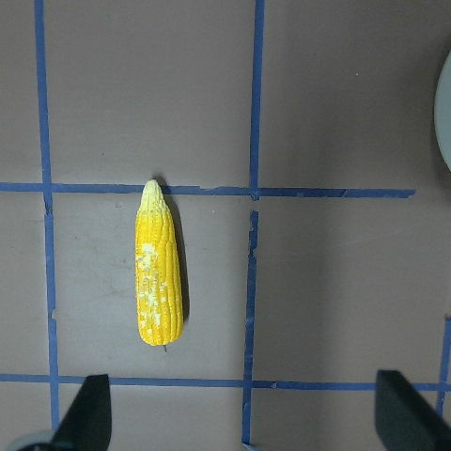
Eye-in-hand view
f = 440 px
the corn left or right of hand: left
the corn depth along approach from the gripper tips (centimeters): 31.1
